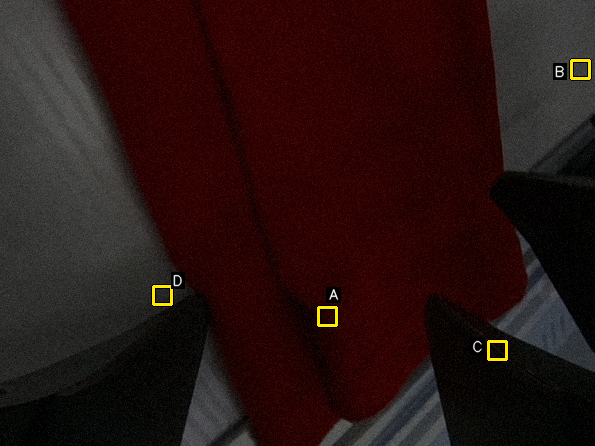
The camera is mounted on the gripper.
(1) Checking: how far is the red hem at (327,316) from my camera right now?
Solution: 17.1 cm
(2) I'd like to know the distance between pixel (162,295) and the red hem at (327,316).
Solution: 6.1 cm
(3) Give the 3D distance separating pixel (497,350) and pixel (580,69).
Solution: 24.7 cm
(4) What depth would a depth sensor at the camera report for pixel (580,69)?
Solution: 26.9 cm
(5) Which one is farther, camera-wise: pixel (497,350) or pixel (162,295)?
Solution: pixel (162,295)
